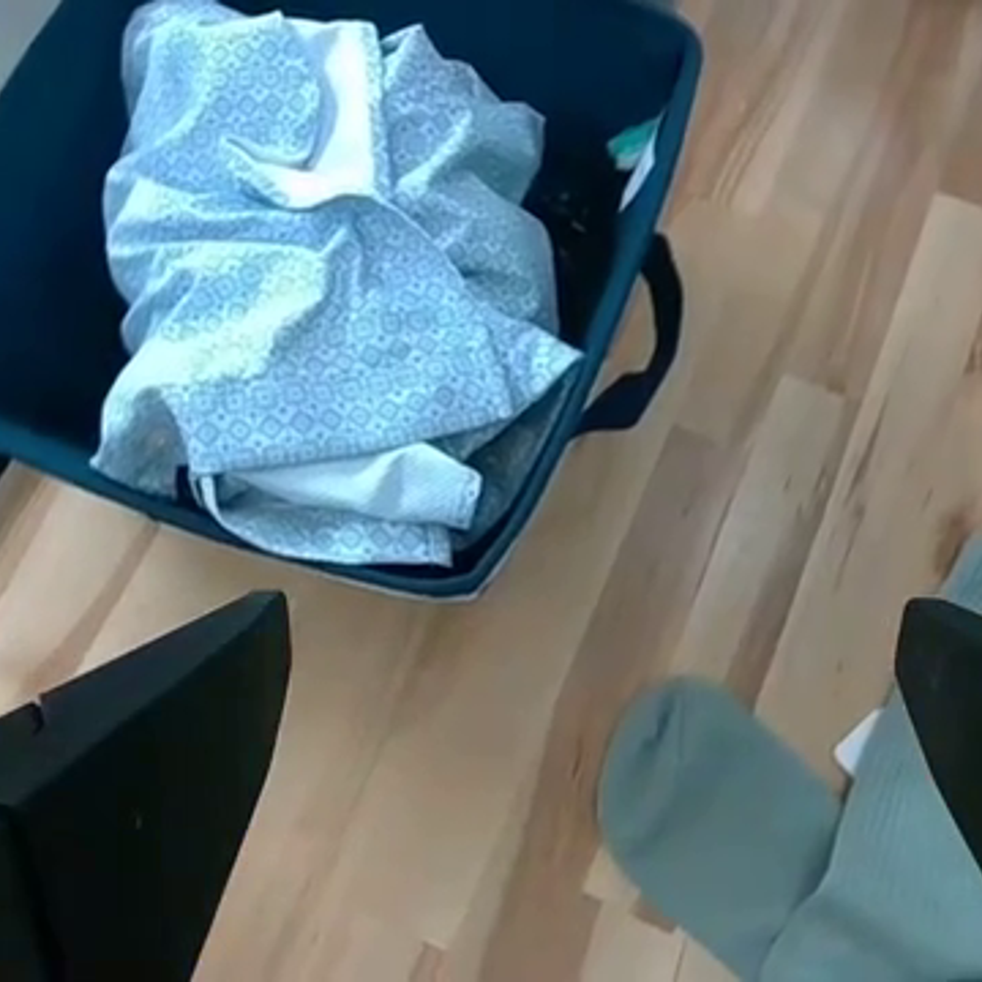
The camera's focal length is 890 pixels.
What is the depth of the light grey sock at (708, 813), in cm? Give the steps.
True size: about 11.0 cm
Endpoints: (613, 735), (807, 895)
Size in the image = sqrt((807 - 613)^2 + (895 - 735)^2) = 251 px
Depth = focal length * true size / size in the image = 890 * 11.0 / 251 = 39.0 cm
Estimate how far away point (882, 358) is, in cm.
47.8
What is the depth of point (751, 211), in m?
0.51
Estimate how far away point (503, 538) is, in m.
0.32
